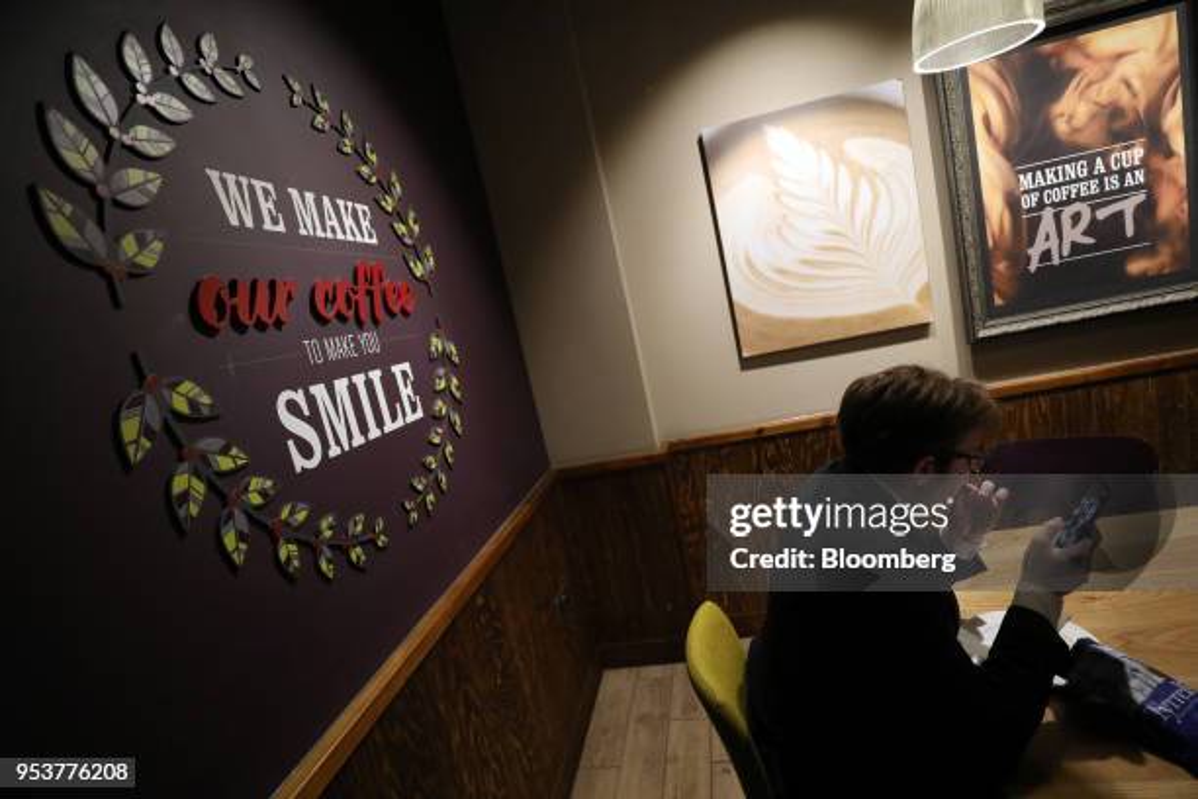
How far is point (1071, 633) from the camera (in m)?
1.073
